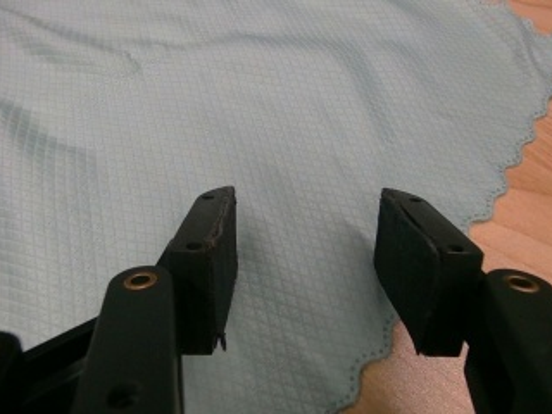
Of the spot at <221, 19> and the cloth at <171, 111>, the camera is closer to the cloth at <171, 111>.
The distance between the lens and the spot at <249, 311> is 4.1 inches.
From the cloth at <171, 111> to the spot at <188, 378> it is 3.7 inches.
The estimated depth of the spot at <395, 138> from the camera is 5.3 inches.
